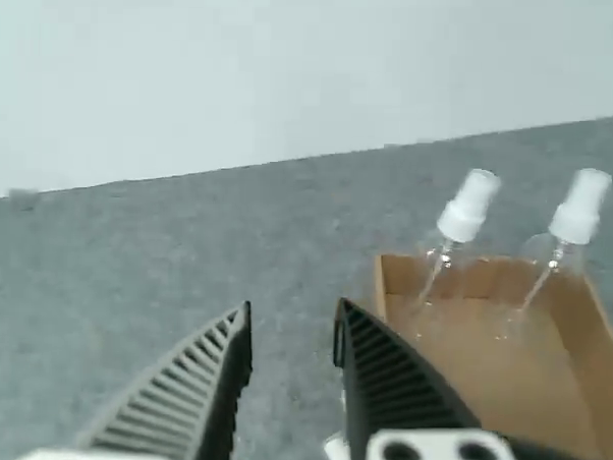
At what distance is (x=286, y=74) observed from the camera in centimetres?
45.8

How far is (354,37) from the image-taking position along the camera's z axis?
437 mm

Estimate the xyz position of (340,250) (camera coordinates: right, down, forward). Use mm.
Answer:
(31, 19, 412)

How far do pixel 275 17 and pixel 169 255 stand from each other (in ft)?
0.753

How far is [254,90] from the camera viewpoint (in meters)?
0.467

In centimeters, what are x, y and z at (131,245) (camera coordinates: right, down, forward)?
(-15.8, 1.4, 41.5)

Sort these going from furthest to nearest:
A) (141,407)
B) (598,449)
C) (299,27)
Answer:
(299,27), (598,449), (141,407)

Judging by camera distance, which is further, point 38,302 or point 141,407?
point 38,302

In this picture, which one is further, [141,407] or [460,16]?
[460,16]

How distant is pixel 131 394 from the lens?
89 mm

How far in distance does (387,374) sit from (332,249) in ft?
1.041

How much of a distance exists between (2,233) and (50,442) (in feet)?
0.702

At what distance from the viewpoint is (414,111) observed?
52.3 cm

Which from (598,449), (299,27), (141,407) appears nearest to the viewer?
(141,407)

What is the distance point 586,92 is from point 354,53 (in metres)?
0.289

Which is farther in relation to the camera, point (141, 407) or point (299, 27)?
point (299, 27)

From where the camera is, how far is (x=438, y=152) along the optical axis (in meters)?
0.506

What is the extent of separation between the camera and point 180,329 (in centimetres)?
35.3

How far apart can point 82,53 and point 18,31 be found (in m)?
0.049

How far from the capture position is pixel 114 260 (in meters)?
0.404

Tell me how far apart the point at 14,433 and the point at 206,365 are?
0.285 metres

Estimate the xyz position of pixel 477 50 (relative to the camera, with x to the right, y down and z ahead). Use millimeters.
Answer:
(172, -182, 473)

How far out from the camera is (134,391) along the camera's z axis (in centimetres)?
9.0
